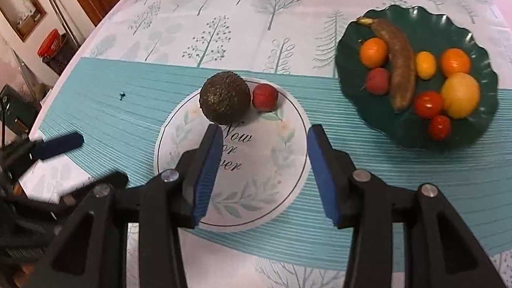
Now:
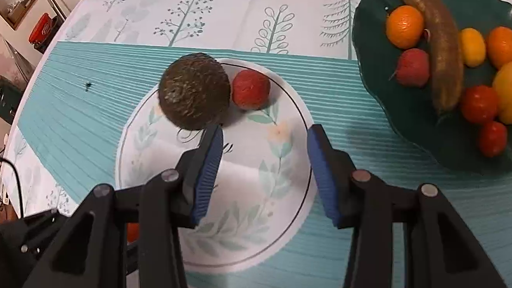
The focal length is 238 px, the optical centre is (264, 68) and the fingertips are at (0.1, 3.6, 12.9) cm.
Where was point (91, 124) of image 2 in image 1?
[127, 126]
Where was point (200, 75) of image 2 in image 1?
[233, 85]
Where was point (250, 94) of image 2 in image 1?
[265, 100]
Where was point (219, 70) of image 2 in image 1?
[244, 83]
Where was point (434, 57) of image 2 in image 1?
[393, 73]
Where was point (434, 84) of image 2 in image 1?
[392, 92]
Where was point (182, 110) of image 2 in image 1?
[220, 108]
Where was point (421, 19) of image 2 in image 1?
[385, 47]
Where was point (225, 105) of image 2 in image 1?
[246, 108]
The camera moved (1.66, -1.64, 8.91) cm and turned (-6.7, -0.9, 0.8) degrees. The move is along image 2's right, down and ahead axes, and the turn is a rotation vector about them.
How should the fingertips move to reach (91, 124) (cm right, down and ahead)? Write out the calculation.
In image 1: (127, 126)
Lens distortion: too large to triangulate
Estimated depth ≈ 23.8 cm
Right of the camera ≈ -22.1 cm
Down from the camera ≈ 7.1 cm
Offset = (right, down, depth) - fingertips = (-22.1, 7.1, 23.8) - (0.1, 3.6, 12.9) = (-22.2, 3.5, 10.9) cm
Would closing now pinch that exact spot? no
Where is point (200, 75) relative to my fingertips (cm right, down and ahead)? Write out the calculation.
In image 1: (233, 85)
Lens distortion: small
Without the rotation = (233, 85) rotated by (6.7, 0.9, -0.8) degrees = (237, 58)
Disparity in x = 237 - 200 = 37 px
Pixels from centre = 237 - 264 = -27 px
Depth = (focal length * move right - pixels from centre * move ahead) / disparity = (238 * 1.66 - (-27) * 8.91) / 37 = (395.08 - (-240.57)) / 37 = 635.65 / 37 = 17.2 cm
Right of the camera ≈ -4.8 cm
Down from the camera ≈ 0.5 cm
Offset = (right, down, depth) - fingertips = (-4.8, 0.5, 17.2) - (0.1, 3.6, 12.9) = (-4.9, -3.1, 4.3) cm
Would closing now pinch that exact spot? no
